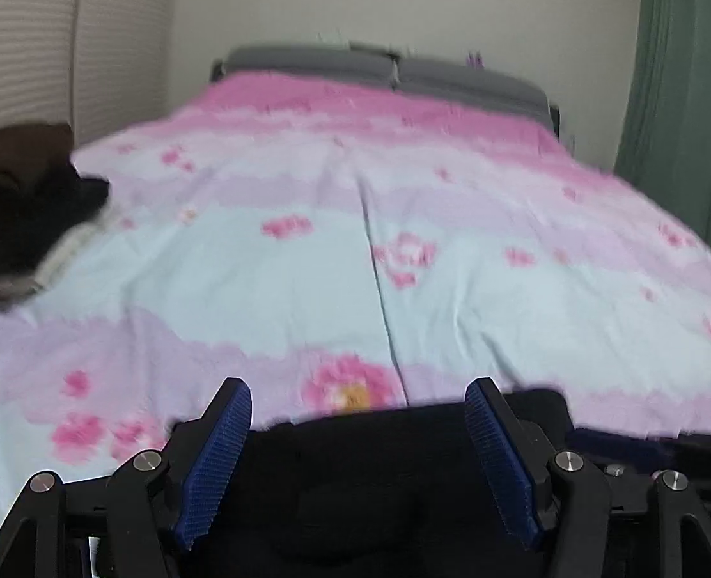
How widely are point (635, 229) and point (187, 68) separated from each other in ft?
7.91

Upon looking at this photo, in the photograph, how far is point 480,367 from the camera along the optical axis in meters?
0.34

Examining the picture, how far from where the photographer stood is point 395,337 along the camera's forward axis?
1.174 feet

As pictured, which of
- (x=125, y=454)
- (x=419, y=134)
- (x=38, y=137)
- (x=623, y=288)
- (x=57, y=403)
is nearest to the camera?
(x=125, y=454)

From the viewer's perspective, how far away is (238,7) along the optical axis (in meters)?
1.81

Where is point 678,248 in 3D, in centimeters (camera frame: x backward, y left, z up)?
(-65.2, -71.5, 8.7)

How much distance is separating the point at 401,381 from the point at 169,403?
0.608ft

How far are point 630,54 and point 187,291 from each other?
111.50 inches

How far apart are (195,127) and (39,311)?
81.2cm

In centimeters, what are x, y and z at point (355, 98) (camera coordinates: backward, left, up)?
(-144.2, -0.1, 75.8)

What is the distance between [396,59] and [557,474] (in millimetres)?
2214

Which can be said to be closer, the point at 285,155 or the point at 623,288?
the point at 623,288

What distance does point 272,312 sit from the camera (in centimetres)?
35.8

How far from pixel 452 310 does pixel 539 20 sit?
2356mm

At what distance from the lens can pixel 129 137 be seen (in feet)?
2.81

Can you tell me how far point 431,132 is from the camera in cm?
125.1

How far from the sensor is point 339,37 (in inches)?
75.39

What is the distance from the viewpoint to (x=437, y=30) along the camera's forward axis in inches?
73.71

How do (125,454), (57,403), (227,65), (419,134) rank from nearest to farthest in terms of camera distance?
(125,454) → (57,403) → (419,134) → (227,65)

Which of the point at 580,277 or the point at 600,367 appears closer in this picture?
the point at 600,367

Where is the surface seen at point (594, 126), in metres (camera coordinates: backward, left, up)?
(-2.060, -1.557, 1.049)

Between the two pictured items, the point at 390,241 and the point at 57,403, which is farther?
the point at 390,241

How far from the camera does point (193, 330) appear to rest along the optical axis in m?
0.32
